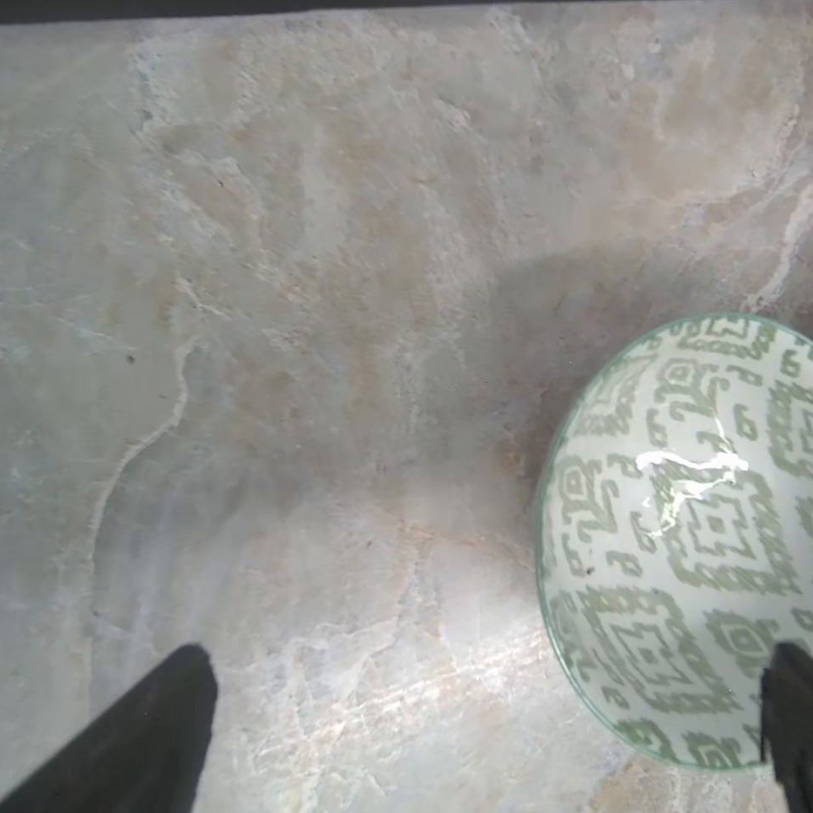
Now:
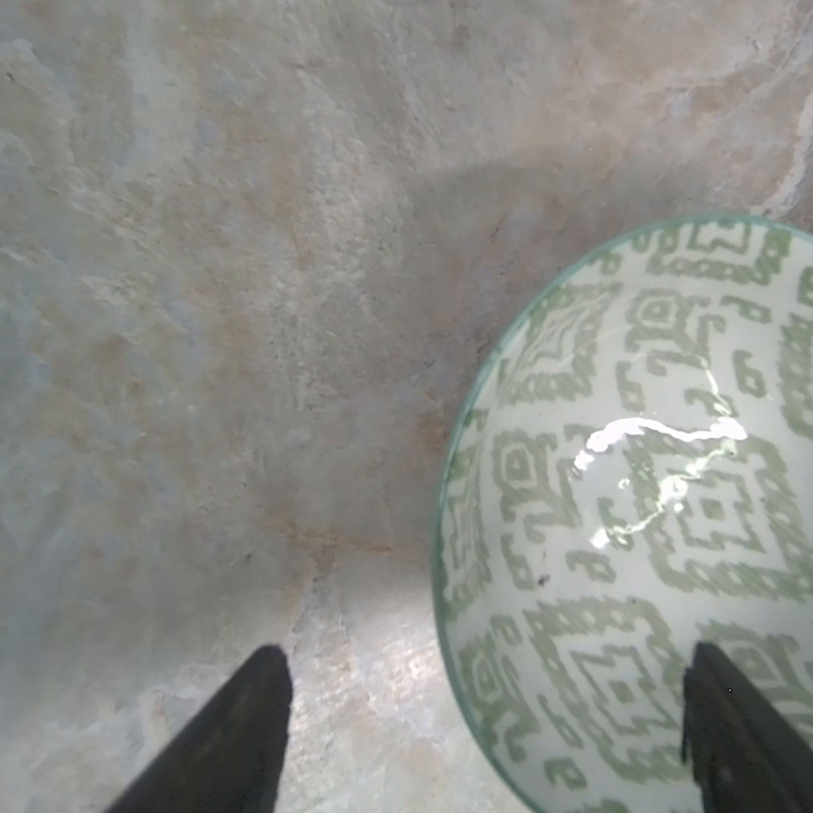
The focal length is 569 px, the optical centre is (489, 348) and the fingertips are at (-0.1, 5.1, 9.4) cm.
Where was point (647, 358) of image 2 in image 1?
[670, 407]
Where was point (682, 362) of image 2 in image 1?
[696, 411]
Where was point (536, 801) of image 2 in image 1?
[598, 709]
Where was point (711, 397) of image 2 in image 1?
[717, 438]
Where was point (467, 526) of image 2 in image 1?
[546, 527]
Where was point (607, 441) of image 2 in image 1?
[638, 468]
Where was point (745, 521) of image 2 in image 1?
[740, 534]
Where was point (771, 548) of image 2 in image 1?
[760, 555]
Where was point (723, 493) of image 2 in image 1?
[724, 512]
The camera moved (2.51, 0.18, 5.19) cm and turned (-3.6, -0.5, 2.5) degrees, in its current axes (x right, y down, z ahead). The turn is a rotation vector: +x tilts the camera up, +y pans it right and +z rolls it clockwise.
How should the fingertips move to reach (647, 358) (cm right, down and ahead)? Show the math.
Same point in image 1: (670, 407)
Lens distortion: small, but non-square pixels can throw off triangulation
Depth ≈ 15.3 cm
Right of the camera = (x - centre x) × depth / focal length = (647 - 489) × 15.3 / 569 = 4.2 cm
Down from the camera = (y - centre y) × depth / focal length = (358 - 348) × 15.3 / 569 = 0.3 cm
From the fingertips = (right, down, depth) - fingertips = (4.2, 0.3, 15.3) - (-0.1, 5.1, 9.4) = (4.3, -4.8, 5.9) cm
If I closed now, would that point be between the fingertips? no
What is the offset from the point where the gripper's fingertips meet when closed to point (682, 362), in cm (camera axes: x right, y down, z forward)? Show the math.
Same point in image 1: (696, 411)
Lens distortion: small
With the camera's turn undone = (696, 411) rotated by (3.6, 0.5, -2.5) degrees = (702, 366)
Disparity in x = 702 - 682 = 20 px
Pixels from centre = 702 - 489 = 213 px
Depth = (focal length × move right - pixels from centre × move ahead) / disparity = (569 × 2.51 - 213 × 5.19) / 20 = (1428.19 - 1105.47) / 20 = 322.72 / 20 = 16.1 cm
Right of the camera = (x - centre x) × depth / focal length = (682 - 489) × 16.1 / 569 = 5.5 cm
Down from the camera = (y - centre y) × depth / focal length = (362 - 348) × 16.1 / 569 = 0.4 cm
From the fingertips = (right, down, depth) - fingertips = (5.5, 0.4, 16.1) - (-0.1, 5.1, 9.4) = (5.6, -4.7, 6.7) cm
If I closed now, would that point be between the fingertips? no
